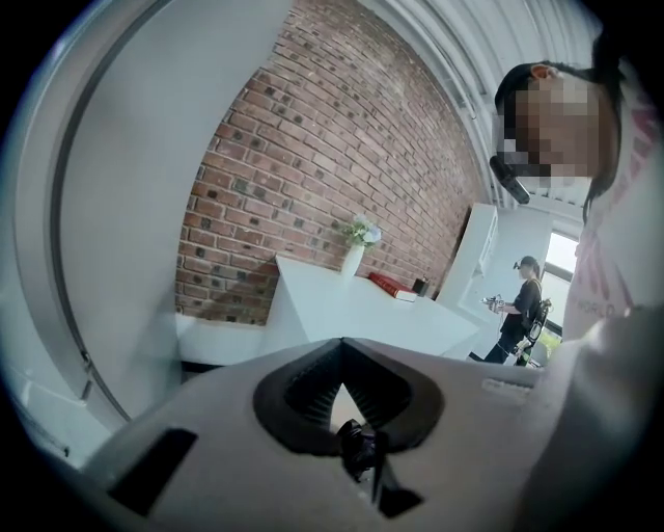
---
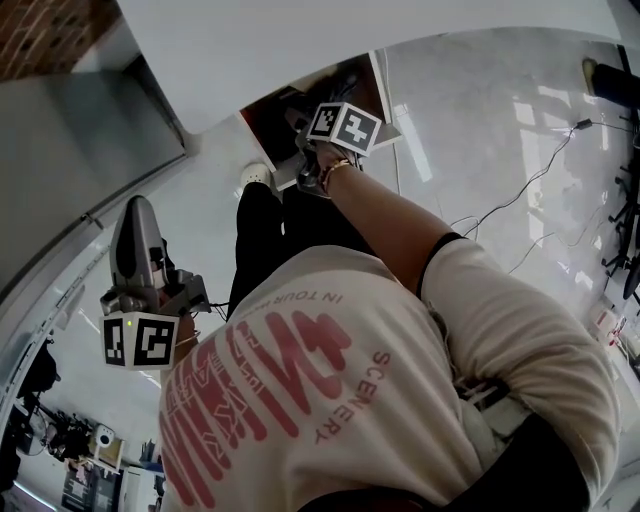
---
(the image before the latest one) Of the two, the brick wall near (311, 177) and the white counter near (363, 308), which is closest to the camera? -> the white counter
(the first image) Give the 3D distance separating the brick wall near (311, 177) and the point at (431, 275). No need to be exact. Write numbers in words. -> one hundred forty-seven centimetres
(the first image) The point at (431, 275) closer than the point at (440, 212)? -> nope
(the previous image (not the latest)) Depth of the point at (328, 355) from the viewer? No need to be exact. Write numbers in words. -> nine centimetres
